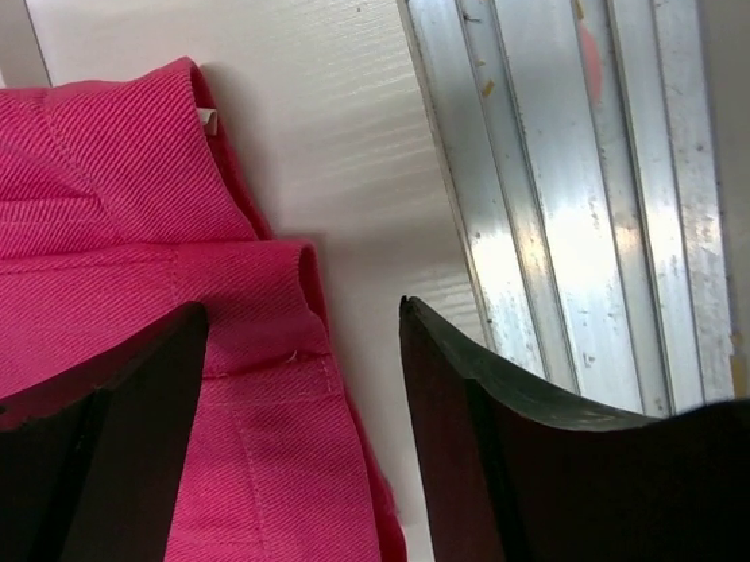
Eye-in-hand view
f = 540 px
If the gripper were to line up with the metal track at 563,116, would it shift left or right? I'd say right.
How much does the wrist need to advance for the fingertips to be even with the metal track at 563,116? 0.045 m forward.
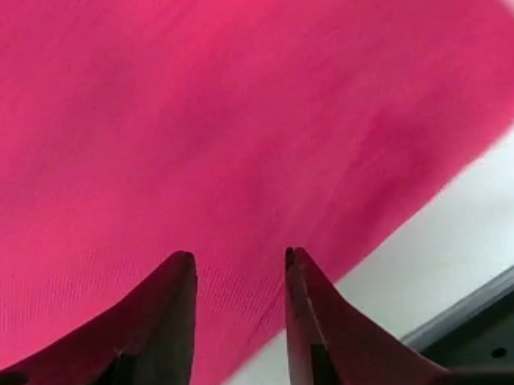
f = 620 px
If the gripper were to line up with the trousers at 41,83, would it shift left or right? I'd say left.
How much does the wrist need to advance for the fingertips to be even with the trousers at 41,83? 0.056 m forward.
